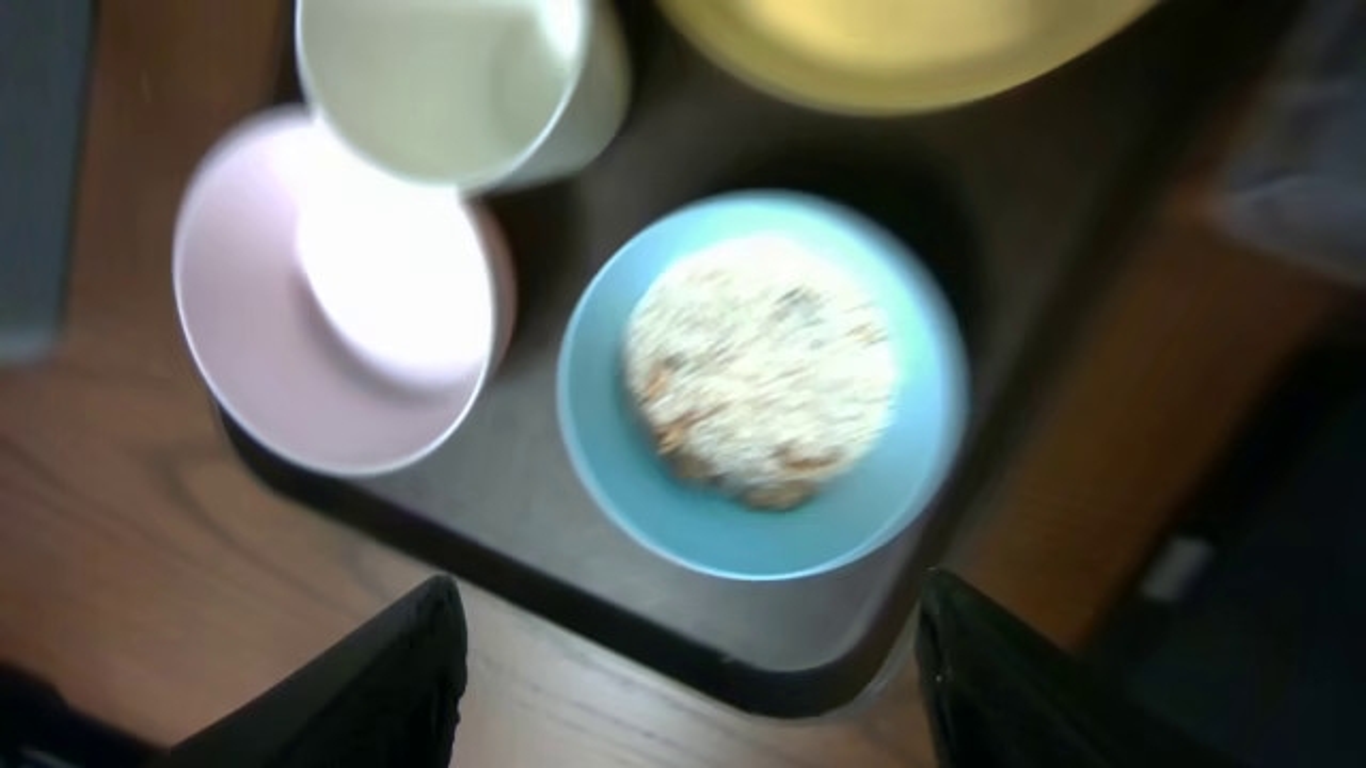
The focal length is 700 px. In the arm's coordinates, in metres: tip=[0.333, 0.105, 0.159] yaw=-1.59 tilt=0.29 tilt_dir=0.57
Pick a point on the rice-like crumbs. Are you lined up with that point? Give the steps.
Rice-like crumbs: pixel (760, 365)
Spot straight below the gripper: (751, 396)
Gap right in the image ≈ 0.003 m
Gap up in the image ≈ 0.011 m
Image right, in the arm's axes = (cos(yaw), sin(yaw)) = (cos(-1.59), sin(-1.59)) = (-0.019, -1.000)
Image up, in the arm's axes = (-sin(yaw), cos(yaw)) = (1.000, -0.019)
Move = gap right × image right + gap up × image up = 0.003 × (-0.019, -1.000) + 0.011 × (1.000, -0.019) = (0.011, -0.003) m
Target = tip + move = (0.333, 0.105) + (0.011, -0.003) = (0.344, 0.102) m
Distance to move = √(0.011² + (-0.003)²) = 0.011 m
Lined up (within 0.02 m)? 0.011 < 0.02, so yes
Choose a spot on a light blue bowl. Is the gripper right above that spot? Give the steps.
Light blue bowl: pixel (609, 427)
Spot straight below the gripper: (751, 396)
Gap right in the image ≈ -0.048 m
Gap up in the image ≈ -0.010 m
Image right, in the arm's axes = (cos(yaw), sin(yaw)) = (cos(-1.59), sin(-1.59)) = (-0.019, -1.000)
Image up, in the arm's axes = (-sin(yaw), cos(yaw)) = (1.000, -0.019)
Move = gap right × image right + gap up × image up = -0.048 × (-0.019, -1.000) + (-0.010) × (1.000, -0.019) = (-0.009, 0.048) m
Target = tip + move = (0.333, 0.105) + (-0.009, 0.048) = (0.324, 0.153) m
Distance to move = √((-0.009)² + 0.048²) = 0.049 m
Lined up (within 0.02 m)? 0.049 ≥ 0.02, so no
